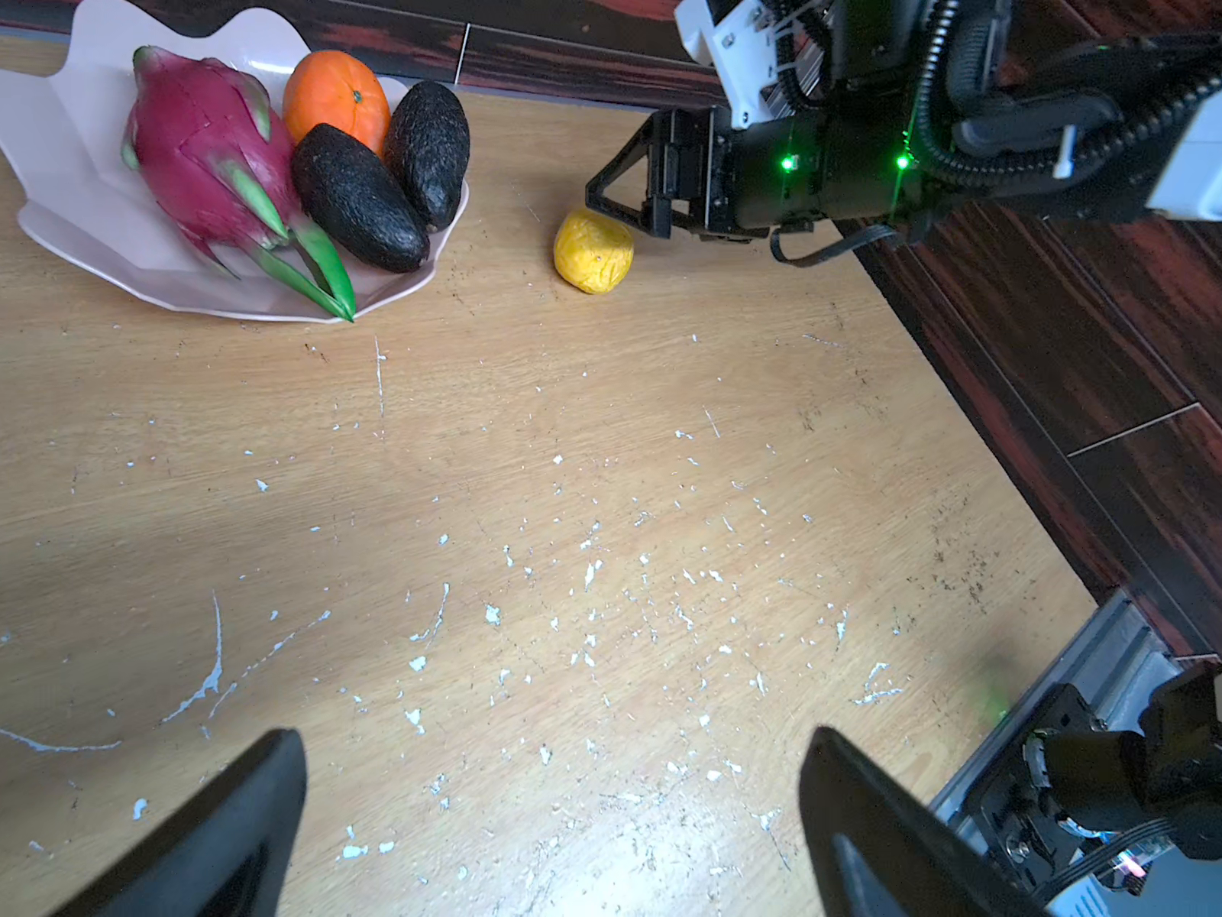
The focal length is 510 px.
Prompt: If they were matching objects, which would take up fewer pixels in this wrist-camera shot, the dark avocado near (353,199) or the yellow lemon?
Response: The yellow lemon

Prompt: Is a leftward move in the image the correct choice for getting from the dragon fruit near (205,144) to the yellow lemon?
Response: No

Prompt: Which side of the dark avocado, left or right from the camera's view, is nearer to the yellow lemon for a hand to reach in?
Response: Right

